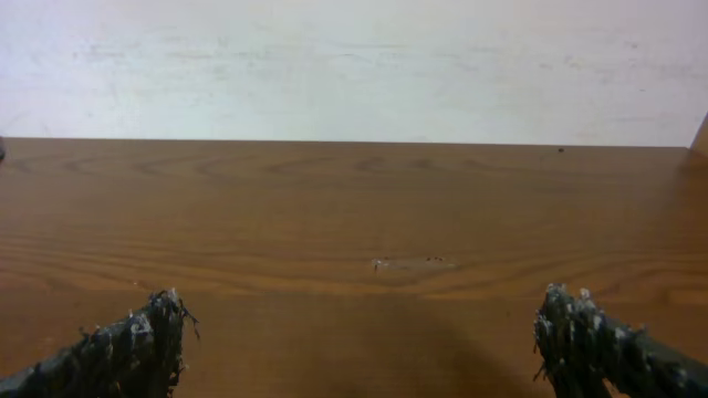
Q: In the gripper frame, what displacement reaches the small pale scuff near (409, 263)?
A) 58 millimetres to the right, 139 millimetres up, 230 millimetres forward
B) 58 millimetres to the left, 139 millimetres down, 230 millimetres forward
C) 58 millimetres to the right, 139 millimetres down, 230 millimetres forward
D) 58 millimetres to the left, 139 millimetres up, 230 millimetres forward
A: C
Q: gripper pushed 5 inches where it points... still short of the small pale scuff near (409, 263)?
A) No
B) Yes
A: B
